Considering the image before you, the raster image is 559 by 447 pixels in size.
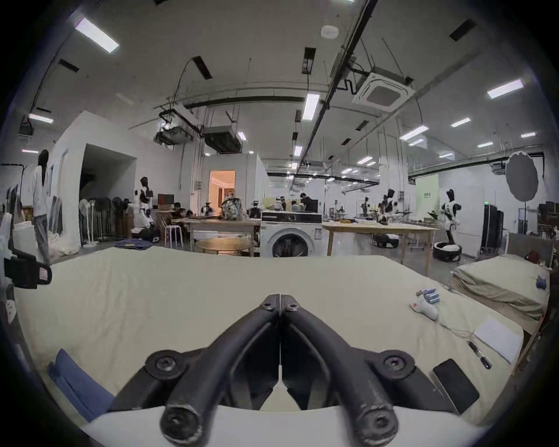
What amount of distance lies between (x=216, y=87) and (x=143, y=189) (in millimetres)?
3450

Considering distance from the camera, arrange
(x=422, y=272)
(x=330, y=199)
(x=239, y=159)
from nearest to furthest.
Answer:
(x=422, y=272)
(x=239, y=159)
(x=330, y=199)

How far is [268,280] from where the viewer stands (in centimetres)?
69.7

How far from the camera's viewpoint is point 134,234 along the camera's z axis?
276.9cm

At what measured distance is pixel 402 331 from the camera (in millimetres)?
311

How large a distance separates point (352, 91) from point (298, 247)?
3627 mm

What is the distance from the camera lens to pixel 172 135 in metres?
4.419

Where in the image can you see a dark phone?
(455, 386)

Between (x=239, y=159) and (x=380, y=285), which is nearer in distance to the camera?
(x=380, y=285)

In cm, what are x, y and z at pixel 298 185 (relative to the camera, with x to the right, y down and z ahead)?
(99.5, -199.3, 846.0)

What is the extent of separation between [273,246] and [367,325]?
48.50 inches

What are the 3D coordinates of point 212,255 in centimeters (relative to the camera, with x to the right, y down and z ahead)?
(-43.6, 20.7, 101.2)

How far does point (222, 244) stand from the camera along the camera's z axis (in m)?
1.866

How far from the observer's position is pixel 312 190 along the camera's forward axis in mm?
8363

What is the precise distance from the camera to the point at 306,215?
4.994 ft

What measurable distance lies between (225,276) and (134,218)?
495.4 centimetres

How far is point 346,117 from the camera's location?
6.045 meters

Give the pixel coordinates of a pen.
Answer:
(479,354)
